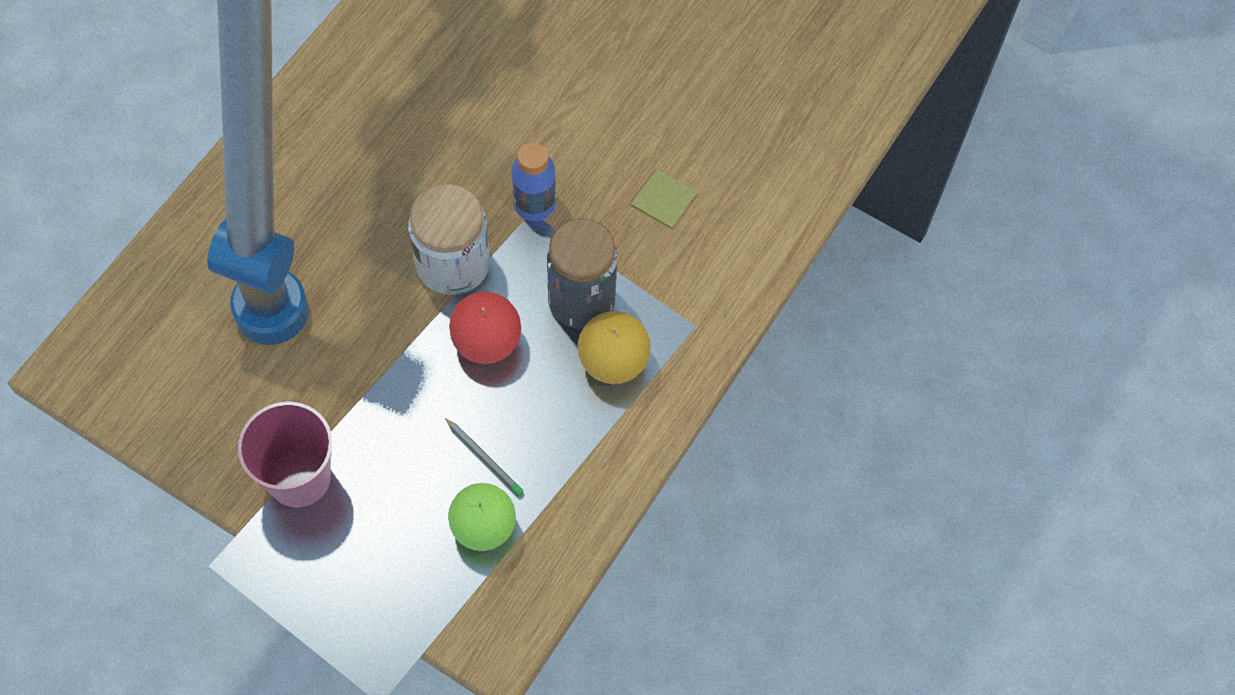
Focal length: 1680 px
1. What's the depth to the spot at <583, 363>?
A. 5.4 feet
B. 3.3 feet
A
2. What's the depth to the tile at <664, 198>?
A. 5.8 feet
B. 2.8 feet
A
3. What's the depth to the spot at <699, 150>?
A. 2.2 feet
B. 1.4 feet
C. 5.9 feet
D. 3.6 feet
C
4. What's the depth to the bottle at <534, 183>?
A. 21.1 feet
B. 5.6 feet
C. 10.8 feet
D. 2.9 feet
B
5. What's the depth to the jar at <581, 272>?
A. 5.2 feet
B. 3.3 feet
A
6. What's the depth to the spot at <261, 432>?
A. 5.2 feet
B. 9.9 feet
A
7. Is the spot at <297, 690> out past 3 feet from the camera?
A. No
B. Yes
B
